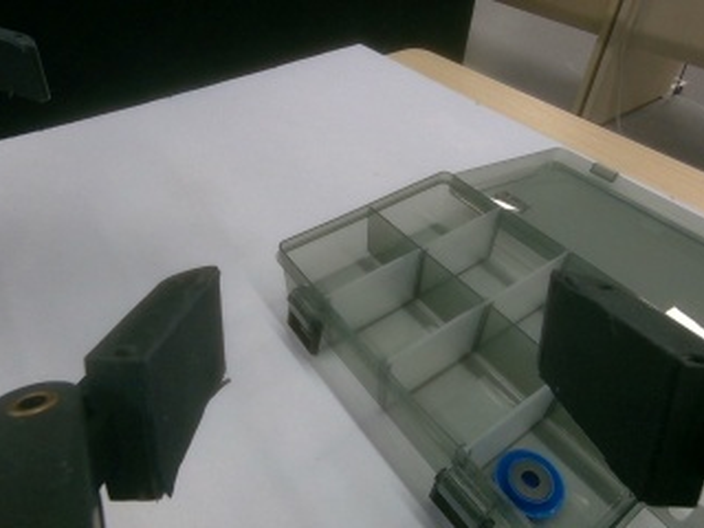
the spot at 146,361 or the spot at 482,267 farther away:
The spot at 482,267
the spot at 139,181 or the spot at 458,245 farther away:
The spot at 139,181
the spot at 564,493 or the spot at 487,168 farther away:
The spot at 487,168
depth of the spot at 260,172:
39.0 cm
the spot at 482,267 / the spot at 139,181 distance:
27.3 cm
